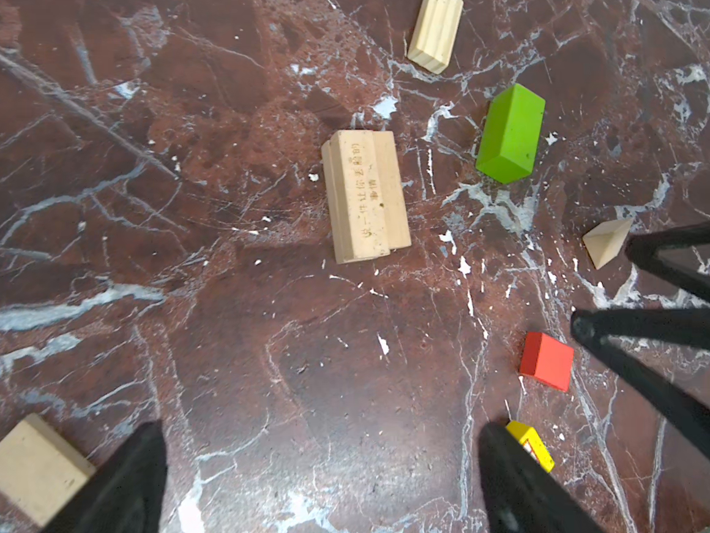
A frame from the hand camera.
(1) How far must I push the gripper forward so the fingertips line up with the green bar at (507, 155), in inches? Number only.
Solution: 8.7
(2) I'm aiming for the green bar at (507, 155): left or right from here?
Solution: right
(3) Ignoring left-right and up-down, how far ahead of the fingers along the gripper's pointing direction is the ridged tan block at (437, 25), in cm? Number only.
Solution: 28.1
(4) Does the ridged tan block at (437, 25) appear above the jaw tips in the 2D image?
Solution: yes
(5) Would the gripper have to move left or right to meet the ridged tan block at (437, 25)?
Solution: right
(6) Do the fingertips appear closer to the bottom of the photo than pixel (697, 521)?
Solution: no
